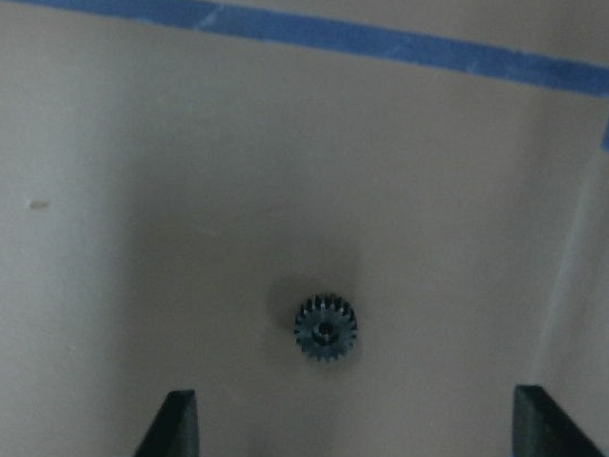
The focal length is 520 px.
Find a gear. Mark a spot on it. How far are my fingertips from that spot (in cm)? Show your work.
Where the fingertips would meet: pixel (351, 399), depth ≈ 16.0 cm
Gear: pixel (326, 327), depth ≈ 18.2 cm
Ahead = object depth - fingertip depth = 18.2 - 16.0 = 2.2 cm
Right of the fingertips ≈ -0.7 cm
Down from the fingertips ≈ -1.7 cm
Distance = √(ahead² + right² + down²) = √(2.2² + (-0.7)² + (-1.7)²) = 2.9 cm
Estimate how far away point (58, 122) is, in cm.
17.9
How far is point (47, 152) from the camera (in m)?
0.181
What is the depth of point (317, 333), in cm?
18.2
